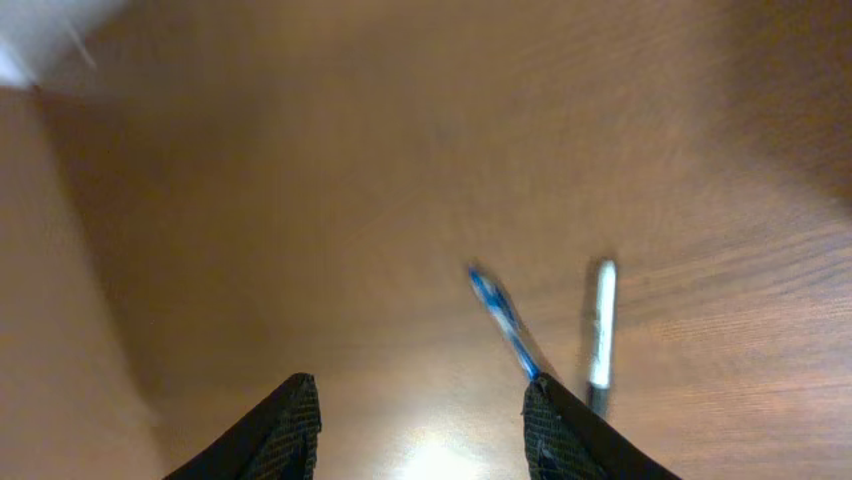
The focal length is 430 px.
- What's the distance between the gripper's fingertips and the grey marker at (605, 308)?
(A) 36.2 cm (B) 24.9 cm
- (B)
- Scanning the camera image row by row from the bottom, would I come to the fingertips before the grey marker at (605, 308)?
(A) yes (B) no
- (A)
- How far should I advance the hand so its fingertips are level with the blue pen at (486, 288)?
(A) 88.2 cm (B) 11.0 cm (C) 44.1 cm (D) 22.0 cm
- (D)
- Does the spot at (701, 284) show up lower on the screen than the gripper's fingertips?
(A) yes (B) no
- (B)
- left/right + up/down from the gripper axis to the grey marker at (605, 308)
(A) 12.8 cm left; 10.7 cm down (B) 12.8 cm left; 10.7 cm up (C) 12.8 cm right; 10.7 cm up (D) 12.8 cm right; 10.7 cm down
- (D)
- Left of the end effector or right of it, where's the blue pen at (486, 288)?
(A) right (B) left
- (A)
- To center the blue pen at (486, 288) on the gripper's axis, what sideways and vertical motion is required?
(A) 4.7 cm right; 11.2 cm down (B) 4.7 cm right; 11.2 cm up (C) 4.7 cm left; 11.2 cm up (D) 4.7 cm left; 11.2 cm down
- (A)
